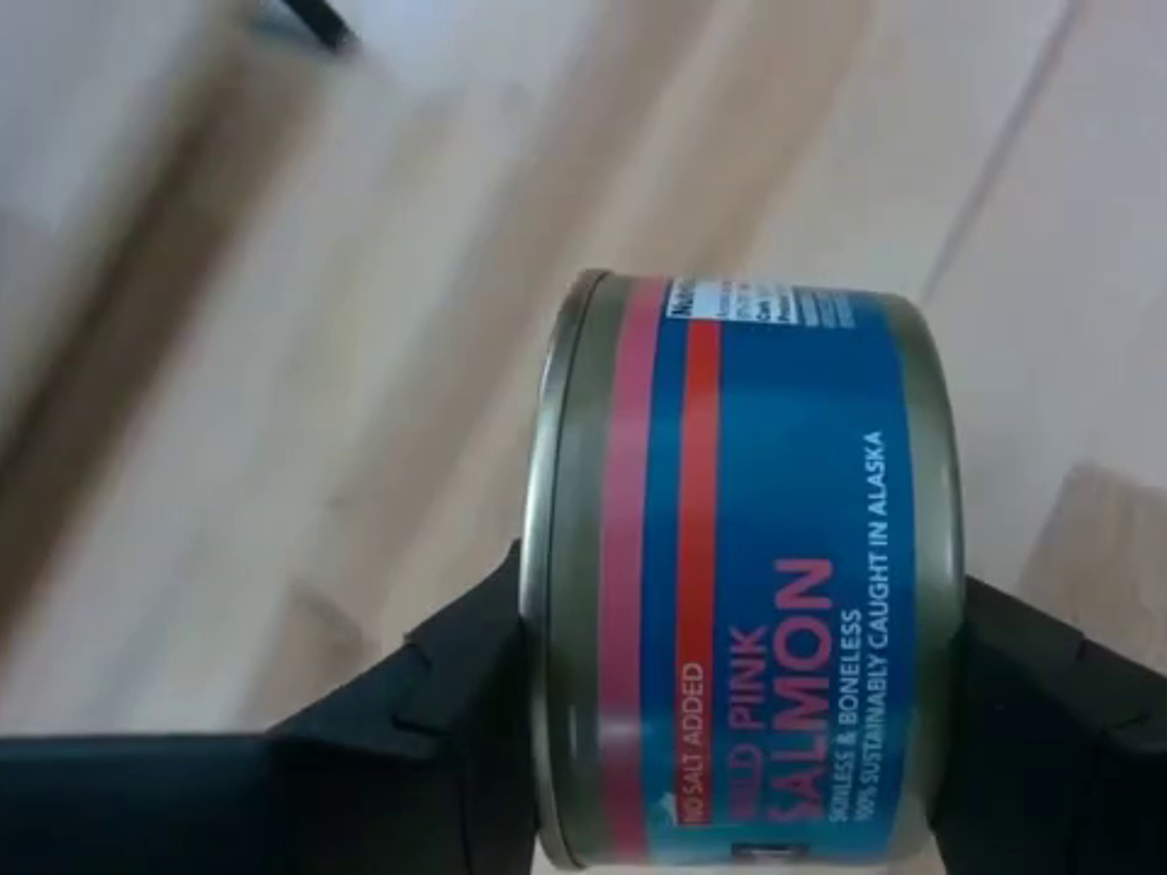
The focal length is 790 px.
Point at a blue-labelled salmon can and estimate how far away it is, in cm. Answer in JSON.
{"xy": [745, 584], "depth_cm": 7.9}
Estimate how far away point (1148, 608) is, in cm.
14.7
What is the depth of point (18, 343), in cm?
23.8
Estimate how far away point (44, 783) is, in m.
0.04
